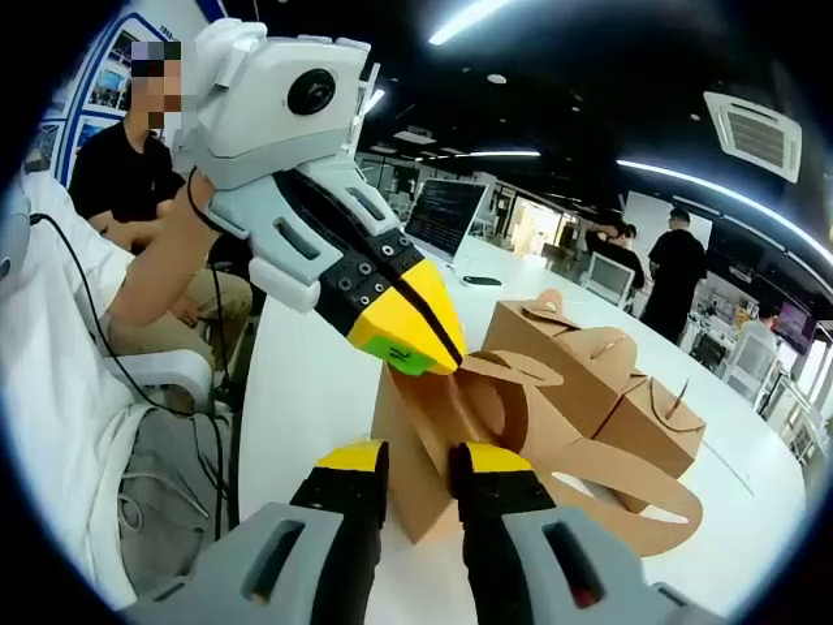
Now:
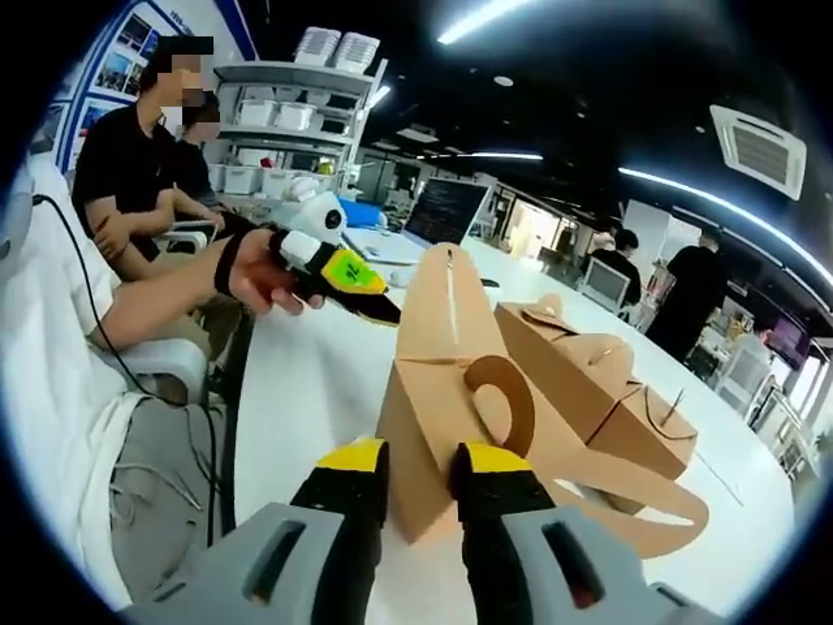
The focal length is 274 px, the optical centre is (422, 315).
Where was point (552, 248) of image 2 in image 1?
[555, 244]
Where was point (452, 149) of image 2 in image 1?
[450, 149]
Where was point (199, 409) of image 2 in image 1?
[206, 418]
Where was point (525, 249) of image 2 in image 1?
[528, 246]
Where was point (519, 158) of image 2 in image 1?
[517, 155]
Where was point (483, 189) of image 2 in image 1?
[481, 188]
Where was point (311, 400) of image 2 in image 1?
[314, 405]
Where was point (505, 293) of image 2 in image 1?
[507, 291]
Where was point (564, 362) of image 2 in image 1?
[565, 358]
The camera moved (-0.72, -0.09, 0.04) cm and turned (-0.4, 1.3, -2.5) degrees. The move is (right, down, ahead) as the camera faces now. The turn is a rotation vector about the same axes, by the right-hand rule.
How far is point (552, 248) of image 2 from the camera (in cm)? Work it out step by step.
In image 1: (555, 244)
Lens distortion: too large to triangulate
Depth by eye ≈ 497.7 cm
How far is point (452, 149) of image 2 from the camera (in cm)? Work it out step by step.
In image 1: (450, 149)
Lens distortion: too large to triangulate
Depth by eye ≈ 497.4 cm
